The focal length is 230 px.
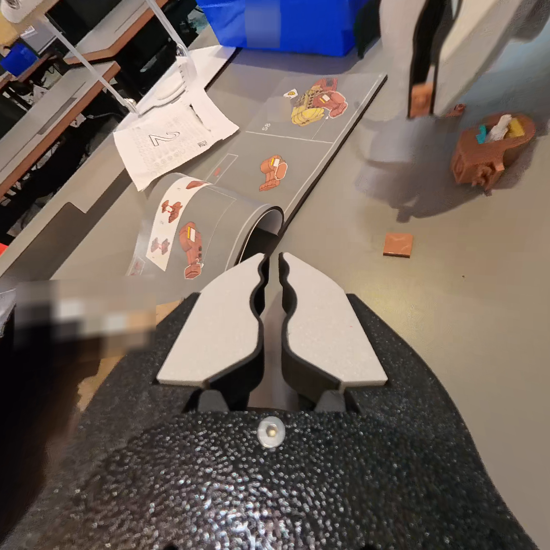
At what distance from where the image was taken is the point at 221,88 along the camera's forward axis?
1.125 feet

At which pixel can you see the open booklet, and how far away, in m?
(297, 143), 0.228 m

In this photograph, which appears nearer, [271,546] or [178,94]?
[271,546]

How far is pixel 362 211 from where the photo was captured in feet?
0.573

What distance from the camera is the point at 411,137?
0.608 feet

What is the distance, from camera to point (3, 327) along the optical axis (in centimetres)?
14.5

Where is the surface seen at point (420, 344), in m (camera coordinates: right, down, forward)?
(0.081, 0.038, 0.128)

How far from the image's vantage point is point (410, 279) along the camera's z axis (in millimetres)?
143

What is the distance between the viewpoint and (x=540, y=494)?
93mm

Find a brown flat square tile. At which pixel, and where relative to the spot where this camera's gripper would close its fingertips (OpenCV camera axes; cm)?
(398, 244), offset (8.2, -0.9, 0.9)

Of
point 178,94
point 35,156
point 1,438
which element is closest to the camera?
point 1,438

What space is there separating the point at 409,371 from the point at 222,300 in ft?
0.217

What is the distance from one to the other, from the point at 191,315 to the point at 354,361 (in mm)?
57

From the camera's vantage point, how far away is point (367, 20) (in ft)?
0.507

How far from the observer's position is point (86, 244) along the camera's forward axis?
302 millimetres

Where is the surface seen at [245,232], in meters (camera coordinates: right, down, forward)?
(-0.021, -0.030, 0.163)

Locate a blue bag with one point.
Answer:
(282,23)

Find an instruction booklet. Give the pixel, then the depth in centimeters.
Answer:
[214, 220], 17.9 centimeters

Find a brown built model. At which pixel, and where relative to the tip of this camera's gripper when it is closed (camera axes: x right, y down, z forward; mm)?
(488, 149), offset (130, -66, -2)

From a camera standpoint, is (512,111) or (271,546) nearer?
(271,546)

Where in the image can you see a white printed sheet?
(175, 139)

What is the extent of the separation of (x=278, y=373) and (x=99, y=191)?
0.390 metres

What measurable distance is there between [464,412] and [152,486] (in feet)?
0.443
